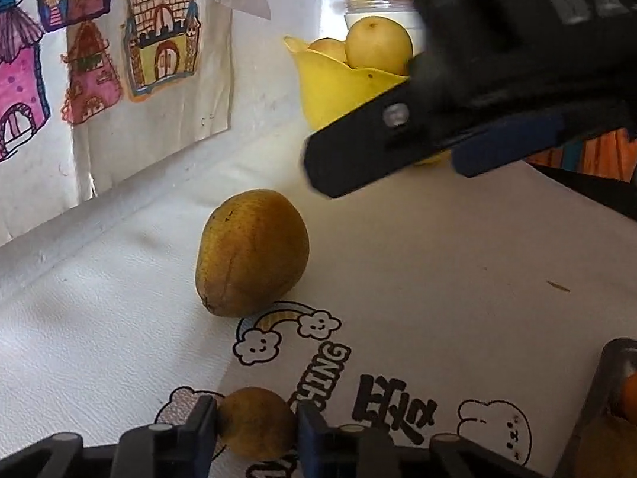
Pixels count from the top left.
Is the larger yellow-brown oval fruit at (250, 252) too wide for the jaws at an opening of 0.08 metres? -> No.
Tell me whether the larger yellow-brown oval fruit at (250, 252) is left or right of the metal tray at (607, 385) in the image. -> left
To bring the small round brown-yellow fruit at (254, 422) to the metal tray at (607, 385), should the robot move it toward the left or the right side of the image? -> right
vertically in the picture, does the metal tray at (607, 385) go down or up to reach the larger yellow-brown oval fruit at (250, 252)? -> up
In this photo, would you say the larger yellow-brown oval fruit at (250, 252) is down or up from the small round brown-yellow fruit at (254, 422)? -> up
